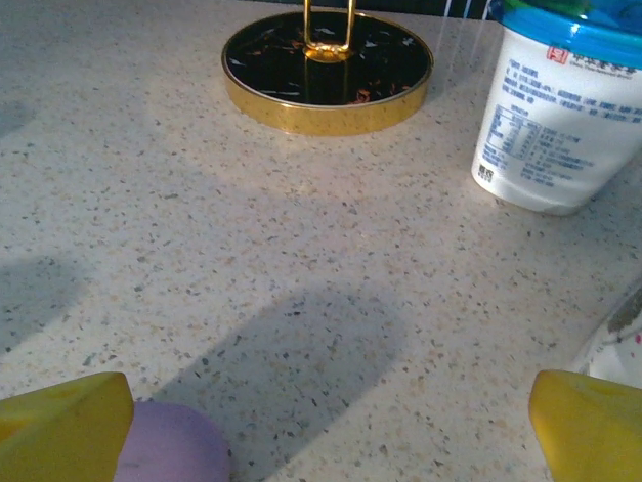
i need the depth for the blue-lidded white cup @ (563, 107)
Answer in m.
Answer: It's about 0.167 m away.
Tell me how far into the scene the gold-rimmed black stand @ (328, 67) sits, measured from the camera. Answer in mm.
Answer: Roughly 281 mm from the viewpoint.
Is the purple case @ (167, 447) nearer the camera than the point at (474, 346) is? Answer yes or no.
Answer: yes
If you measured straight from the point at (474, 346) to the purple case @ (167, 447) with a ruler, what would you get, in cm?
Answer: The distance is about 12.4 cm.
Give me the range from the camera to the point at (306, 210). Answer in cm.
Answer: Its depth is about 21.9 cm.
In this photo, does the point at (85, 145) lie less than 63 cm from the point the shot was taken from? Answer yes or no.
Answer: yes
